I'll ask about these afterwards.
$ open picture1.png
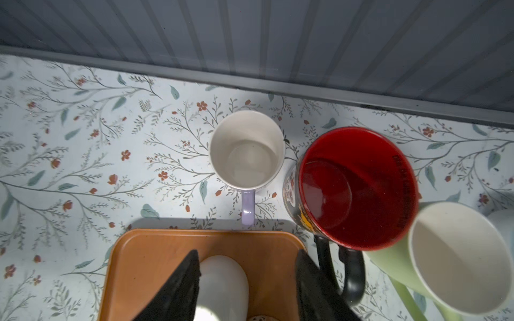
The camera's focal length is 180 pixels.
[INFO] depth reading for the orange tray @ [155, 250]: 25 cm
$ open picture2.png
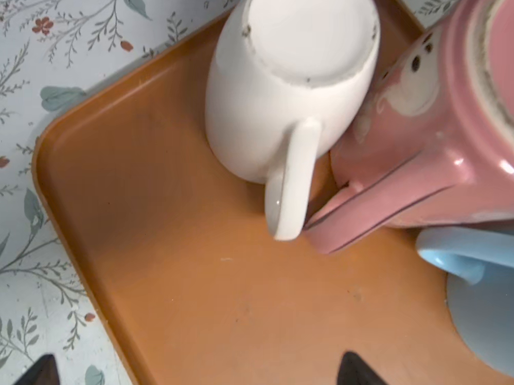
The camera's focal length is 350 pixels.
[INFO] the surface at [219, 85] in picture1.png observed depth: 33 cm
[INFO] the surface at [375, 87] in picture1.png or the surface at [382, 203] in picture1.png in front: the surface at [382, 203] in picture1.png
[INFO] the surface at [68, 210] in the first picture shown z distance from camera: 28 cm
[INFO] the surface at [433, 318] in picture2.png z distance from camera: 23 cm
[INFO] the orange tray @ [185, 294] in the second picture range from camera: 21 cm
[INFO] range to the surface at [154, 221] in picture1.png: 27 cm
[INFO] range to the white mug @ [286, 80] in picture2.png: 13 cm
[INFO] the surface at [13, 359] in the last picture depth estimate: 19 cm
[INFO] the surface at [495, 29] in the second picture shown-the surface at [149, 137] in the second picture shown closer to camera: the surface at [495, 29] in the second picture shown
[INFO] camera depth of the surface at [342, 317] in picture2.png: 23 cm
